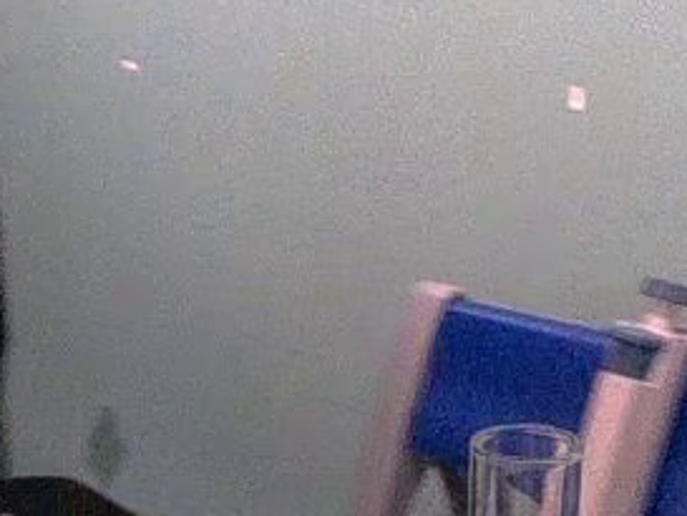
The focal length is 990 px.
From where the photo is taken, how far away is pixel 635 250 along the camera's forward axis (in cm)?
47.4

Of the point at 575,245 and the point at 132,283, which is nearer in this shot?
the point at 575,245

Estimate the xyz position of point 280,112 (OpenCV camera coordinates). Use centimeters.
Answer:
(-3.9, -9.5, 67.9)

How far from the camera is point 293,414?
69.0cm

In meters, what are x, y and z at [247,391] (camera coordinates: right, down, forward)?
(-0.068, 0.098, 0.728)

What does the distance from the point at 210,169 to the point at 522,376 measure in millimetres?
411

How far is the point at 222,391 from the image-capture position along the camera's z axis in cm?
75.4

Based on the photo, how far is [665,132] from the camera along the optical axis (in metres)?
0.458

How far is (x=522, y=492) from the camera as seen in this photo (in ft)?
0.431

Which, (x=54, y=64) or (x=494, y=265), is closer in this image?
(x=494, y=265)

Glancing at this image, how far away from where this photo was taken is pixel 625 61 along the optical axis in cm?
47.4

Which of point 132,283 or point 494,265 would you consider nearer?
point 494,265

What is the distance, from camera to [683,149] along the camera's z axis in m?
0.451

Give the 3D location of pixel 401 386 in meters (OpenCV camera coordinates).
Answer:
(0.025, 0.055, 0.424)

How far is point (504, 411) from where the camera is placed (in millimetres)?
390

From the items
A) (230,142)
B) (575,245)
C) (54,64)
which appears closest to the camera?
(575,245)

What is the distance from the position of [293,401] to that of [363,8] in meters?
0.264

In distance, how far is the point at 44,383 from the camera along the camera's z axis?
97.8 centimetres

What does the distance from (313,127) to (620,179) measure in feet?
0.779

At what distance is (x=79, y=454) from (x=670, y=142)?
0.665 metres

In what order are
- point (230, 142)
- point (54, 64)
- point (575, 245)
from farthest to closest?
point (54, 64) → point (230, 142) → point (575, 245)

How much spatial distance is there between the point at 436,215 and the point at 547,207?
8.1 cm
